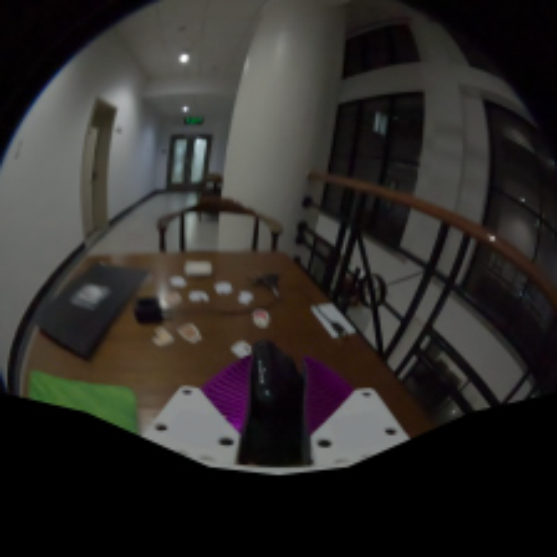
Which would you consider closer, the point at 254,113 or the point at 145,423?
the point at 145,423

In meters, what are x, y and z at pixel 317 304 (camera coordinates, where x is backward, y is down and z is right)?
(-0.493, 0.062, 0.087)

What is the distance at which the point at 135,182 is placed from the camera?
3830 mm

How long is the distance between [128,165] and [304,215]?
4036mm

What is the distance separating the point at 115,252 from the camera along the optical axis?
2090mm

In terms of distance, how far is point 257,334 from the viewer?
0.378 m

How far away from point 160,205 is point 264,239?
4.231 m

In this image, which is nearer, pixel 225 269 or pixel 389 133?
pixel 225 269

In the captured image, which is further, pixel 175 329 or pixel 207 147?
pixel 207 147

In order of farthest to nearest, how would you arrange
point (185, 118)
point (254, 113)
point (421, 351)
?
1. point (185, 118)
2. point (254, 113)
3. point (421, 351)

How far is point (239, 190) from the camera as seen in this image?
148.7cm

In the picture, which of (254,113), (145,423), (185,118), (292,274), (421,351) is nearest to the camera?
(145,423)

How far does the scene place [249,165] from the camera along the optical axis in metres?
1.379

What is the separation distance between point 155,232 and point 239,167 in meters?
2.101

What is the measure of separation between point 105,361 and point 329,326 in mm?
419

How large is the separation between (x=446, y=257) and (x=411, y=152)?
2157mm

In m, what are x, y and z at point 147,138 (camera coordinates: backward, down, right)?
(-3.763, -3.460, -3.245)

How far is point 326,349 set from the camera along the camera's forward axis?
0.368 m

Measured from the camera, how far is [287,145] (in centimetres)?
126.9

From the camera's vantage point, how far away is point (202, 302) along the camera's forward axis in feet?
1.414

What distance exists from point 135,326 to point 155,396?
155 mm

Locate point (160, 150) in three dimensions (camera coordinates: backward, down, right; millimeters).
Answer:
(-5017, -3864, -3601)

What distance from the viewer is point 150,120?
11.367ft
